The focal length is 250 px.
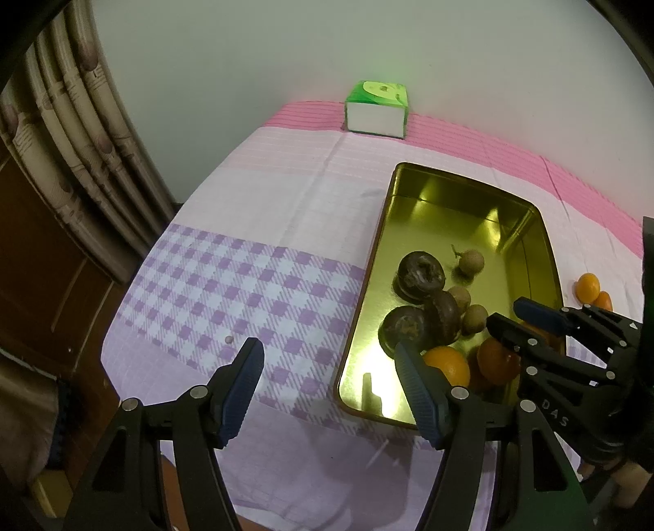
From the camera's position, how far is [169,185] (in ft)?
2.777

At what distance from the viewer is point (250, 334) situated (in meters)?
0.197

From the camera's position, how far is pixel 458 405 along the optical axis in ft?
0.214

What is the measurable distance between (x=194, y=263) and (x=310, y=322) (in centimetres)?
14.1

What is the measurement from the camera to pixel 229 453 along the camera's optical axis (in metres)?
0.147

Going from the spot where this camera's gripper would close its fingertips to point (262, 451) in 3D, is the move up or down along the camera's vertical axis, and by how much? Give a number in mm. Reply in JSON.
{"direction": "down", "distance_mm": 95}

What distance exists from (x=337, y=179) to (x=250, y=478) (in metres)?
0.316

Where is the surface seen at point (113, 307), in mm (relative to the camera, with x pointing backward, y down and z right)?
(-807, 138, -953)

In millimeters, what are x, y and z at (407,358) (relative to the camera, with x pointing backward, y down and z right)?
(-97, 34, 34)

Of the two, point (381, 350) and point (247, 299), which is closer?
point (381, 350)

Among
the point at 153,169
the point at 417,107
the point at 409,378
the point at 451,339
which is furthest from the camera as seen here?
the point at 153,169

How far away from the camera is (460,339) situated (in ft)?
0.600

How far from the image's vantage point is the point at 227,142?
598 mm

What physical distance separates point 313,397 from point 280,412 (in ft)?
0.092

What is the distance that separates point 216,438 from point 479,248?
0.883ft

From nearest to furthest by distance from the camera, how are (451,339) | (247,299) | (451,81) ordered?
(451,339) → (247,299) → (451,81)

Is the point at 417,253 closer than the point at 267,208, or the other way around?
the point at 417,253

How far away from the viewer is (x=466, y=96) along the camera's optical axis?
0.324 metres

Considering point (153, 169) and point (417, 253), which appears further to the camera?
point (153, 169)

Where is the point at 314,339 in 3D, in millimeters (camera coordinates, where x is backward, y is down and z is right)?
(-192, 49, -10)

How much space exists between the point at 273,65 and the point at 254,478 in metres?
0.644

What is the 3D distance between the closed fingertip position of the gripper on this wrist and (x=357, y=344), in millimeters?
65

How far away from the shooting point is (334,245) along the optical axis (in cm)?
23.6

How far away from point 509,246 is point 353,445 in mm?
254

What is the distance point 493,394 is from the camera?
156 millimetres

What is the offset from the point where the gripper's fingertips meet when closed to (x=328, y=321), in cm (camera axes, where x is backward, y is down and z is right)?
(-6.8, 0.2, 0.1)

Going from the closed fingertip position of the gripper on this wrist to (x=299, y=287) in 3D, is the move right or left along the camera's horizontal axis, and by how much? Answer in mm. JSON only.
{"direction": "left", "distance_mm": 24}
